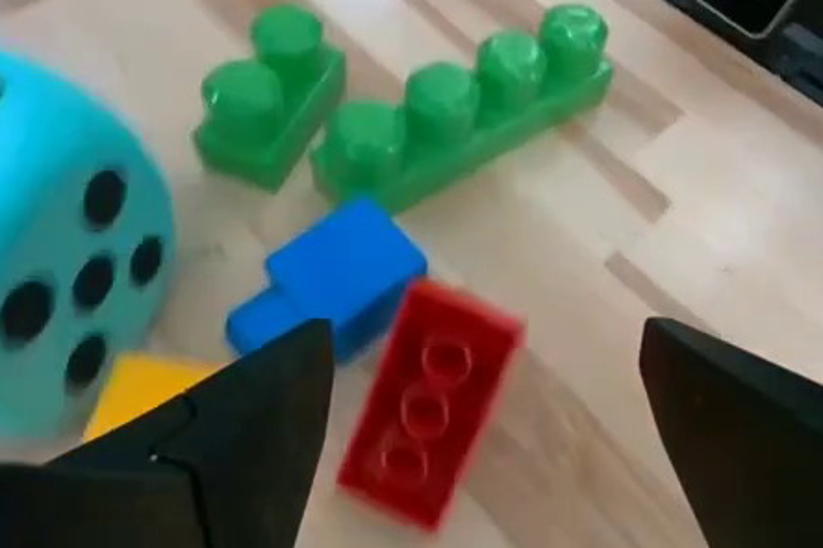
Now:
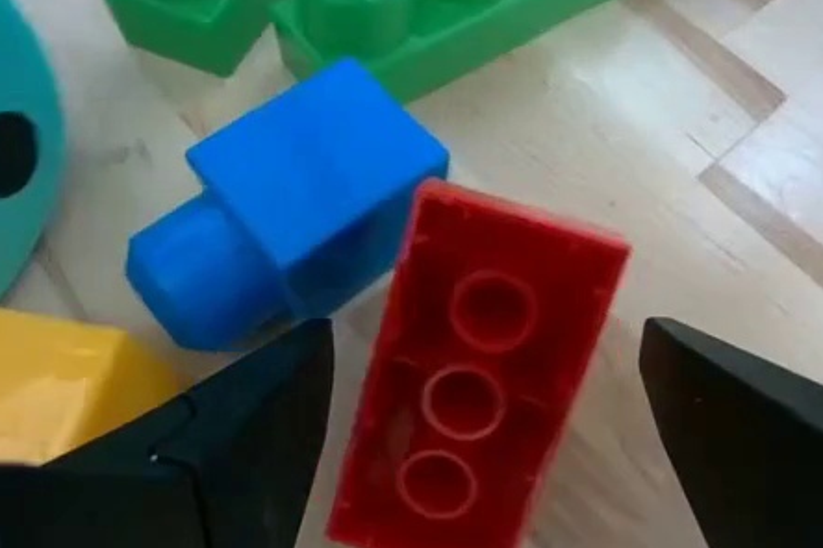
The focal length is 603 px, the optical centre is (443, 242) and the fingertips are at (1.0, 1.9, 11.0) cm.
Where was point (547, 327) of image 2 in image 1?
[475, 373]
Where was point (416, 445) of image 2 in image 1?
[395, 443]
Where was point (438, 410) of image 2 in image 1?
[410, 421]
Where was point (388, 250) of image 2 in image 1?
[389, 321]
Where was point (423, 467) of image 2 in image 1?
[398, 455]
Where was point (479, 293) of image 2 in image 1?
[439, 350]
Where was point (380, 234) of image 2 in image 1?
[385, 310]
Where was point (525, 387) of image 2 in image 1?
[462, 408]
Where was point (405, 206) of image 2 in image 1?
[400, 292]
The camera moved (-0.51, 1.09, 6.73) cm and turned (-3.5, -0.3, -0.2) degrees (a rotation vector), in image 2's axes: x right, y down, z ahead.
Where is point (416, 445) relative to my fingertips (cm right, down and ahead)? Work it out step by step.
In image 1: (395, 443)
Lens distortion: small
With the camera's turn undone = (395, 443) rotated by (3.5, 0.3, 0.2) degrees = (398, 403)
Disparity in y = 403 − 445 = -42 px
Pixels from centre = 403 − 242 = 161 px
Depth = (focal length × move down − pixels from centre × move ahead) / disparity = (603 × 1.09 − 161 × 6.73) / (-42) = (657.27 − 1083.53) / (-42) = -426.26 / (-42) = 10.1 cm
Right of the camera = (x − centre x) × depth / focal length = (416 − 443) × 10.1 / 603 = -0.5 cm
Down from the camera = (y − centre y) × depth / focal length = (445 − 242) × 10.1 / 603 = 3.4 cm
Offset = (right, down, depth) − fingertips = (-0.5, 3.4, 10.1) − (1.0, 1.9, 11.0) = (-1.5, 1.5, -0.9) cm
Between the fingers? maybe
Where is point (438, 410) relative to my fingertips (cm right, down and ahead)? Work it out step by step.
In image 1: (410, 421)
Lens distortion: small
With the camera's turn undone = (410, 421) rotated by (3.5, 0.3, 0.2) degrees = (413, 381)
Disparity in y = 381 − 410 = -29 px
Pixels from centre = 381 − 242 = 139 px
Depth = (focal length × move down − pixels from centre × move ahead) / disparity = (603 × 1.09 − 139 × 6.73) / (-29) = (657.27 − 935.47) / (-29) = -278.2 / (-29) = 9.6 cm
Right of the camera = (x − centre x) × depth / focal length = (438 − 443) × 9.6 / 603 = -0.1 cm
Down from the camera = (y − centre y) × depth / focal length = (410 − 242) × 9.6 / 603 = 2.7 cm
Offset = (right, down, depth) − fingertips = (-0.1, 2.7, 9.6) − (1.0, 1.9, 11.0) = (-1.1, 0.8, -1.4) cm
Between the fingers? yes
